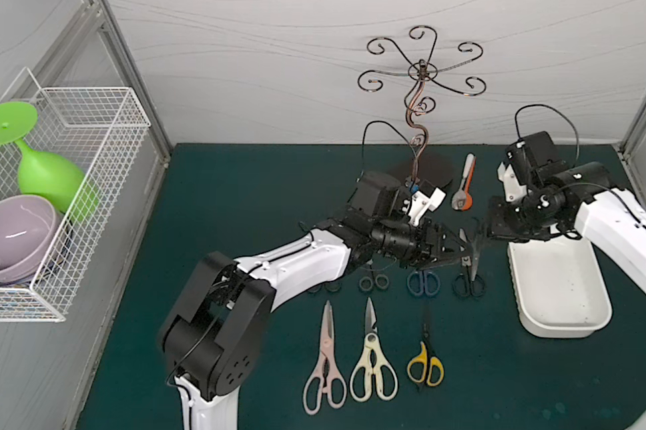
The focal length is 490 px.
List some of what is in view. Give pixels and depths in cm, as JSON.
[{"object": "small black scissors", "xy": [382, 281], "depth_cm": 99.0}, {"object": "pink scissors", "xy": [330, 381], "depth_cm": 86.3}, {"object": "green plastic goblet", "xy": [75, 195], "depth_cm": 62.7}, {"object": "white wire basket", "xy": [17, 224], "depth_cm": 62.9}, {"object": "lilac bowl", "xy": [7, 243], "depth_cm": 63.6}]
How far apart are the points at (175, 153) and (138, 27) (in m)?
0.35
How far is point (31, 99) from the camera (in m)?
0.75
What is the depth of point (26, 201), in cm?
62.4
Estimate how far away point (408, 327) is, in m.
0.93
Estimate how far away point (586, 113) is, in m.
1.20
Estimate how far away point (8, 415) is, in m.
0.74
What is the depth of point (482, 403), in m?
0.85
